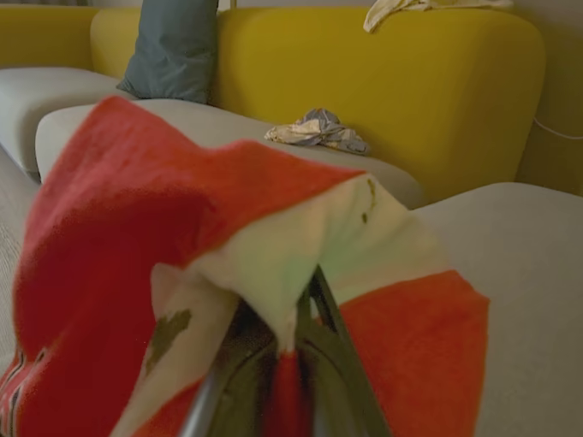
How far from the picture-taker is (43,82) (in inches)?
64.39

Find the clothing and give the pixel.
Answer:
(121, 221)

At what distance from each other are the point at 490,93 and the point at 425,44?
0.167m

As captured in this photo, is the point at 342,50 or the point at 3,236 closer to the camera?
the point at 342,50

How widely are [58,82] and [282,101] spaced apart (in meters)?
1.019

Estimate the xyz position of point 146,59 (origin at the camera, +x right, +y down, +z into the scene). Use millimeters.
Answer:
(-512, -563, 1474)

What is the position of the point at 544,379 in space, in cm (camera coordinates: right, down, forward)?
(21.2, 13.6, 36.3)

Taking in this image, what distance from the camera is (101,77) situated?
5.739 feet

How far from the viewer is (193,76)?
4.517 feet

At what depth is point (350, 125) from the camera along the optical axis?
3.376ft

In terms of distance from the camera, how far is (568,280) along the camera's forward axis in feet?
1.659

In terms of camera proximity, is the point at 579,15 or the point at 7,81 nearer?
the point at 579,15

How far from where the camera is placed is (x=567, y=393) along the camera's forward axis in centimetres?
34.8

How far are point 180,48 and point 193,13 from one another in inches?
4.74

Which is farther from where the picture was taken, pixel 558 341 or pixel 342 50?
pixel 342 50

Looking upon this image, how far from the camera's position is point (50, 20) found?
2132mm

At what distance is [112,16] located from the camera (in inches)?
79.03

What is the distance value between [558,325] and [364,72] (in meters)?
0.721
